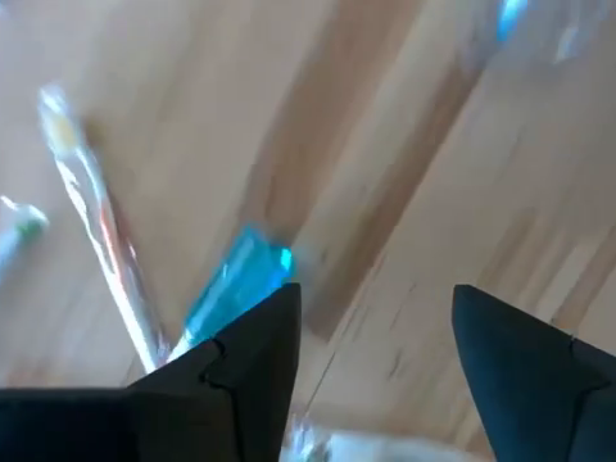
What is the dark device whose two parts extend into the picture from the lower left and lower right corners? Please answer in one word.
Gripper
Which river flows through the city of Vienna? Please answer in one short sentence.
The Danube flows through Vienna.
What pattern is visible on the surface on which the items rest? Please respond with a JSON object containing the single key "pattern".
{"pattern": "wood grain"}
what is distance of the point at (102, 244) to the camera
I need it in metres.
0.256
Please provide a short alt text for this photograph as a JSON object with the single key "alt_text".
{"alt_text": "A blurry close-up view of several small, shiny items scattered about."}
